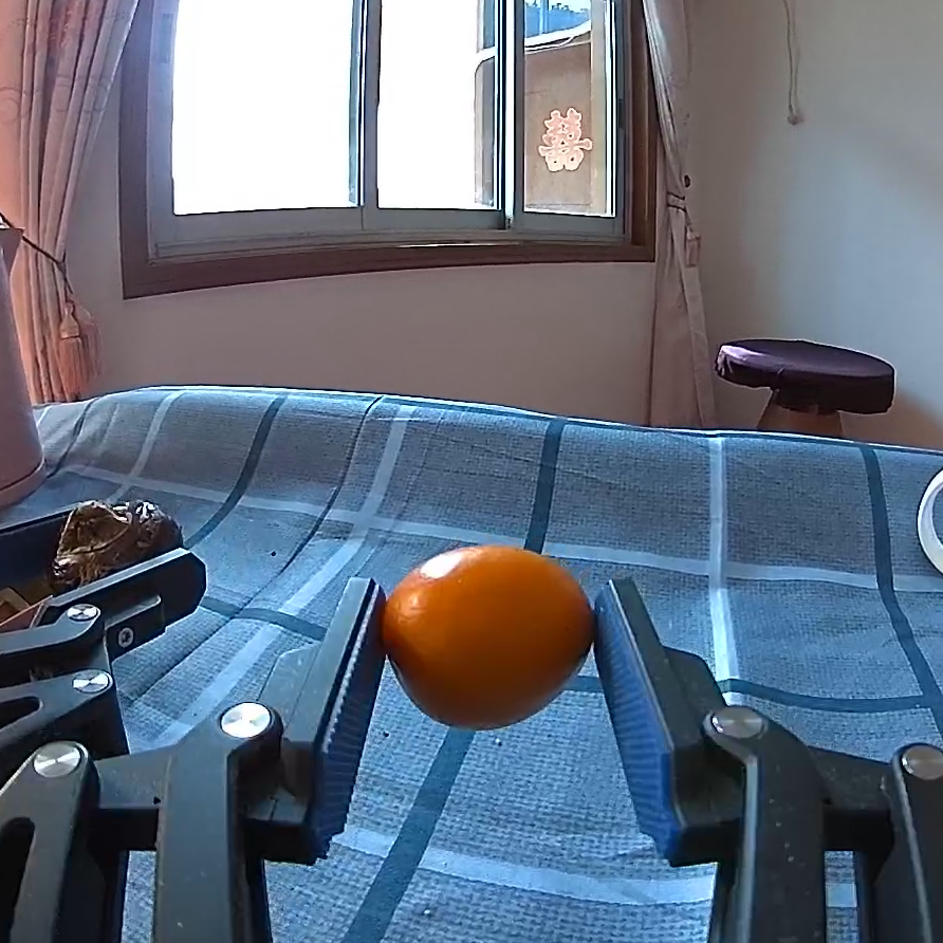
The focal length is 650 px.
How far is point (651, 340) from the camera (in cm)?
241.0
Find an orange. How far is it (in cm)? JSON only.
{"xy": [486, 628], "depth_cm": 10.5}
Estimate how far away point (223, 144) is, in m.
1.252
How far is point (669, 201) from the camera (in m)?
2.250
